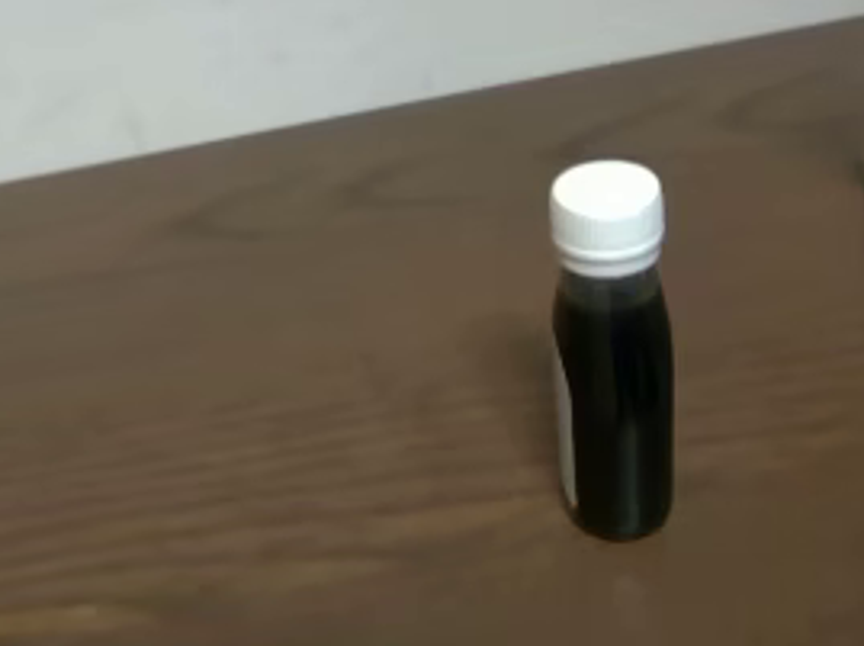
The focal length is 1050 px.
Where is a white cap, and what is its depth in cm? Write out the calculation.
Position in the image: (608, 191)
Endpoints: (550, 218), (663, 218)
Size in the image = 663 - 550 = 113 px
Real size ≈ 3.0 cm
Distance = focal length · real size / size in the image = 1050 · 3.0 / 113 = 27.9 cm
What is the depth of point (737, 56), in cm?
62.1
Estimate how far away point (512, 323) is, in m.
0.42
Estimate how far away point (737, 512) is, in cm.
32.4
